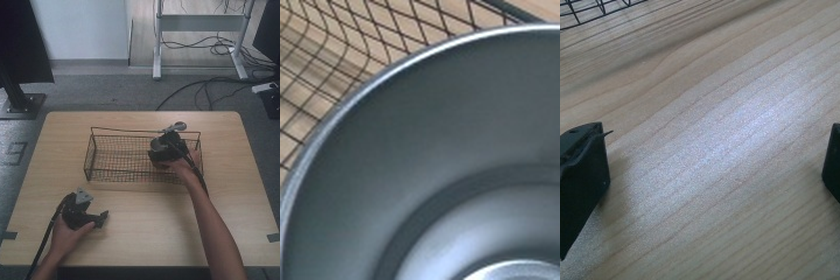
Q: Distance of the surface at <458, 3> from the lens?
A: 24 centimetres
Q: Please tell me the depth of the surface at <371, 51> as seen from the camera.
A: 23 centimetres
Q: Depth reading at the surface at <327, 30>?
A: 24 centimetres
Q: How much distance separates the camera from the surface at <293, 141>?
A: 21 centimetres
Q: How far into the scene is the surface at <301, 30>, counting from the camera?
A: 25 centimetres
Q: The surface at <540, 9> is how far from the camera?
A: 23 centimetres
